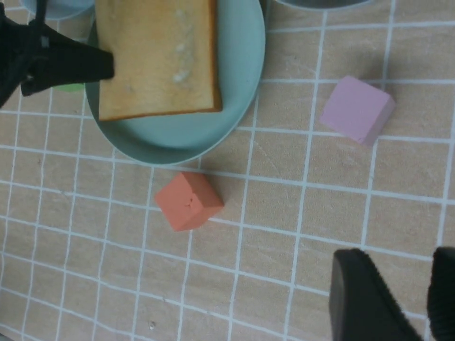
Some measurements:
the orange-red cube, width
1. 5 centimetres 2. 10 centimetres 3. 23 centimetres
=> 1. 5 centimetres
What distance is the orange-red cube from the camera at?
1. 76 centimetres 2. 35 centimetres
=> 2. 35 centimetres
